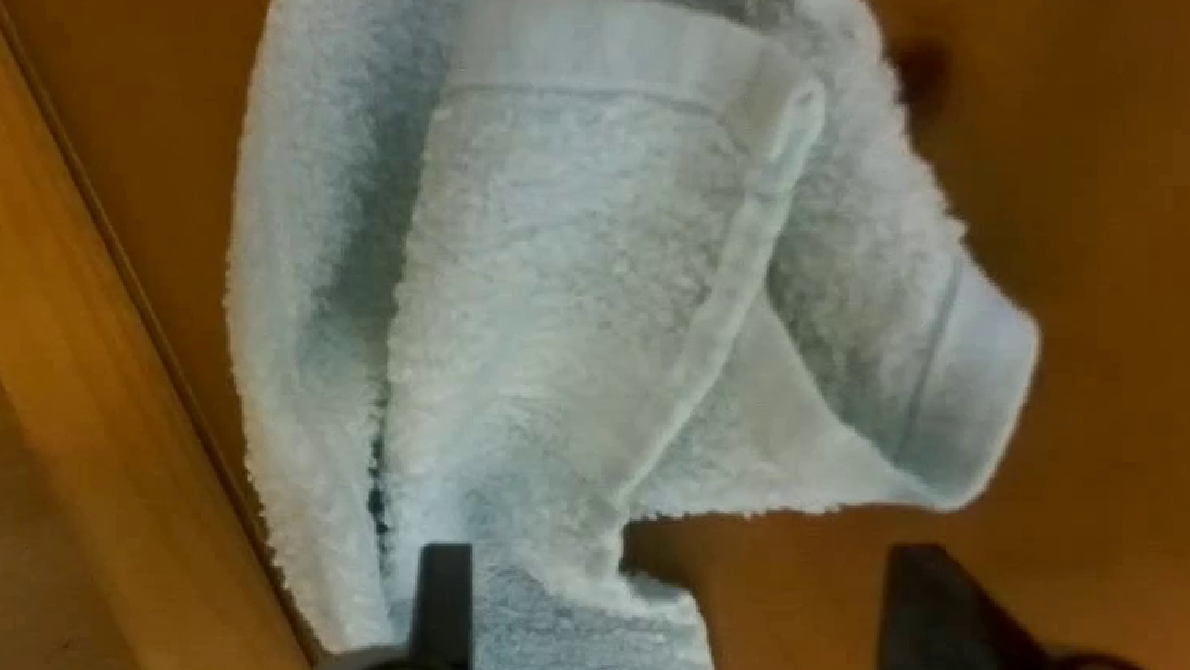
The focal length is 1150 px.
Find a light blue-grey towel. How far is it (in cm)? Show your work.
Location: (561, 244)
Opposite edges: (247, 102), (921, 509)
Span in pixels = sqrt((921 - 247)^2 + (509 - 102)^2) = 787 px
True span: about 12.5 cm
Distance from the camera = focal length * true span / span in pixels = 1150 * 12.5 / 787 = 18.3 cm
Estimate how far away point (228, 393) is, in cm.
29.4
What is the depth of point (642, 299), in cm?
18.0
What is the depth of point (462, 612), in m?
0.14
